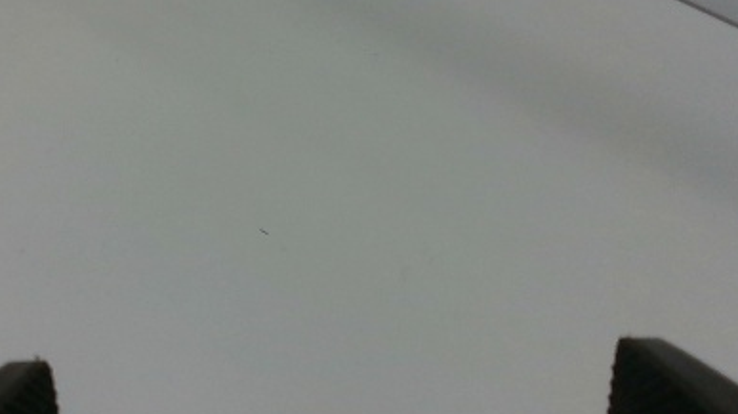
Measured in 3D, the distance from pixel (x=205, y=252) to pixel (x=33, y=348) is 113 mm.
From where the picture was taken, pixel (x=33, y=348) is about 483 mm away.
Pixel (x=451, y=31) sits 611 mm from the camera.
